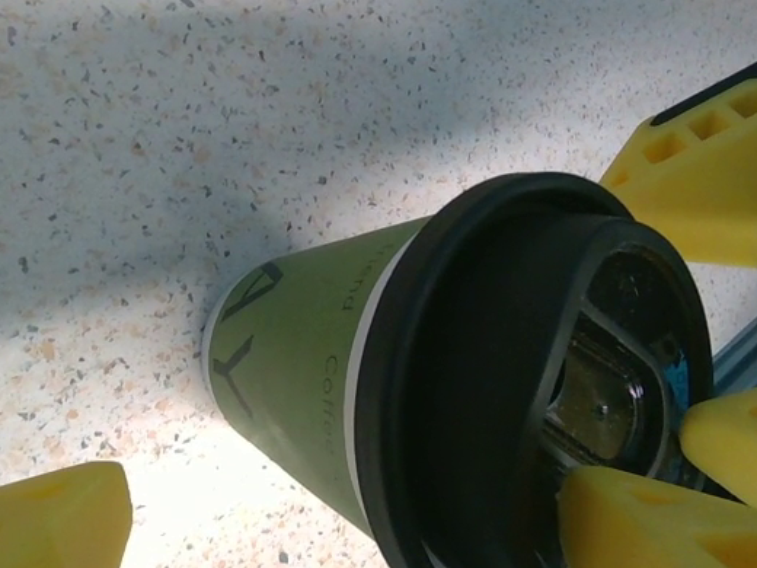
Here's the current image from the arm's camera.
Q: What is the current distance between the fingertips and the black lid? Roughly is fine. Say it as you would aloud.
A: Four centimetres.
